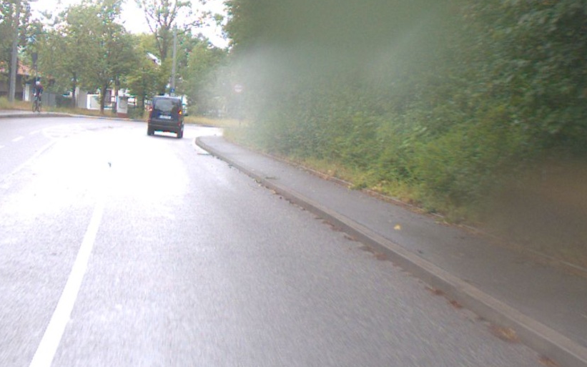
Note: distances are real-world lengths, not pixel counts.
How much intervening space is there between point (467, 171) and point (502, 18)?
2.58 m

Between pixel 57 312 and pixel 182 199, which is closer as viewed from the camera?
pixel 57 312

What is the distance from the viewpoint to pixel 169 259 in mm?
11250

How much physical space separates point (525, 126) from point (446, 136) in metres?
2.19

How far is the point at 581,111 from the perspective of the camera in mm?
12591

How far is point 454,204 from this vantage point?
51.1ft

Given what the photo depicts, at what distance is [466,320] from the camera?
8533 millimetres

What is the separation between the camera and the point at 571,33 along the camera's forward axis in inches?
490

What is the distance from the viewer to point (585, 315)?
8262 mm

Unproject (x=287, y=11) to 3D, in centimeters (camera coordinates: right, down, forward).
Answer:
(-22, -585, 4103)

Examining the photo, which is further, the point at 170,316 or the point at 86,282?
the point at 86,282

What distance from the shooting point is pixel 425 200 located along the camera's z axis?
16647 millimetres

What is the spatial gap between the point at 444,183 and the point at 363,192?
3.19 metres

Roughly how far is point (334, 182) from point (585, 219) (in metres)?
9.02

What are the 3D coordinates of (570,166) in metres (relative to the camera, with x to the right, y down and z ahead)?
(3.19, -0.20, 13.51)

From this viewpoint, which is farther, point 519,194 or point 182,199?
point 182,199

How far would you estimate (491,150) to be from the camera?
15.1 meters

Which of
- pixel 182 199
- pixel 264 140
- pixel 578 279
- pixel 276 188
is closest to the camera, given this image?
pixel 578 279

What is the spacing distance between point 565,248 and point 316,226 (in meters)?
3.94

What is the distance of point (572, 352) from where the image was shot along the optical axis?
7.25 meters

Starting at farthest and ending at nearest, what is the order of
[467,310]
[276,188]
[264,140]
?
[264,140] → [276,188] → [467,310]

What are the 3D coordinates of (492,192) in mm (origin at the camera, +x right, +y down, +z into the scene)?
(2508, 102, 14776)

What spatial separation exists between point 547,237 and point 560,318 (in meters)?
4.25
